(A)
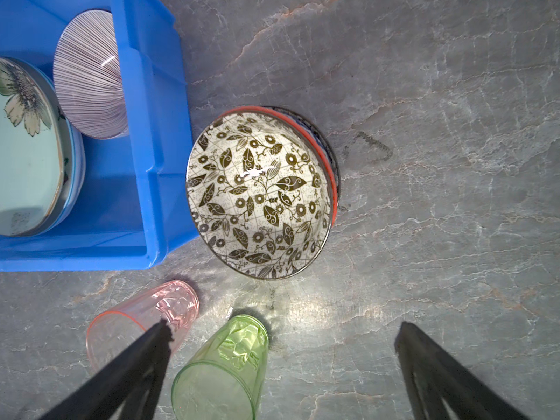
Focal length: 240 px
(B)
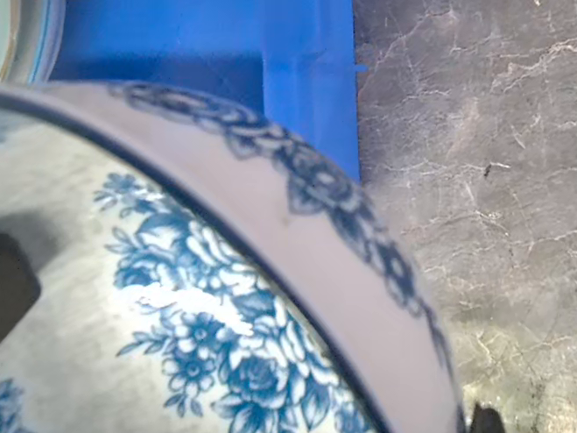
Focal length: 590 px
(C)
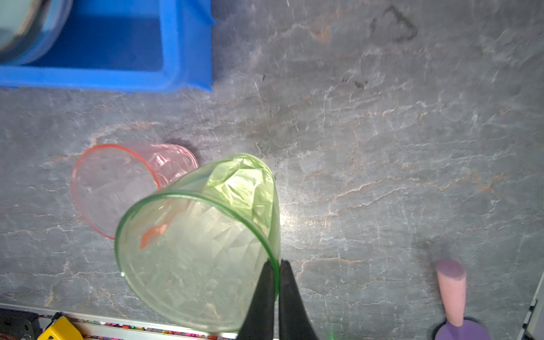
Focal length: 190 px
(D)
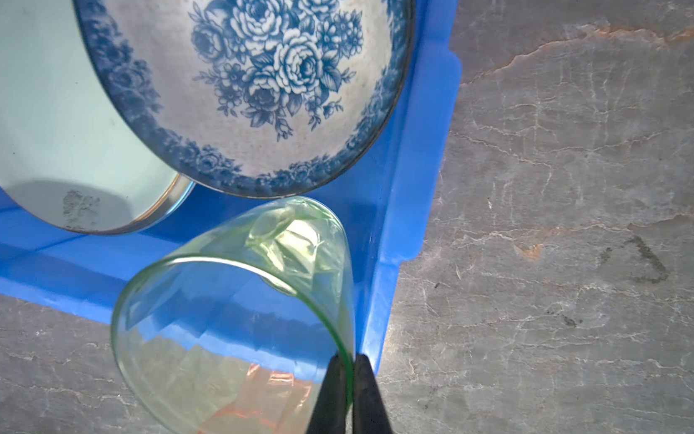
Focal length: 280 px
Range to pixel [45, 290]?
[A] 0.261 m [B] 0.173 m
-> B
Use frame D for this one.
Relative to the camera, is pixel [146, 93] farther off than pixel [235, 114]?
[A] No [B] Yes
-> A
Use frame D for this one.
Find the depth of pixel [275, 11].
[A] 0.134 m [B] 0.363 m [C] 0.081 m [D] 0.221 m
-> A
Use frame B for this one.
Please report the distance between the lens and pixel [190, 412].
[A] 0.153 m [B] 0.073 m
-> A
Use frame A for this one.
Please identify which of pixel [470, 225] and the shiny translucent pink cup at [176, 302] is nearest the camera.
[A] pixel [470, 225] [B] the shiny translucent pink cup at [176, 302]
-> A
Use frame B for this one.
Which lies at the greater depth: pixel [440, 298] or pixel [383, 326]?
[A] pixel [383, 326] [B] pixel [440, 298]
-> B
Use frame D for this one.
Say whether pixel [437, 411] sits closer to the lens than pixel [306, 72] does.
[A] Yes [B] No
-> B
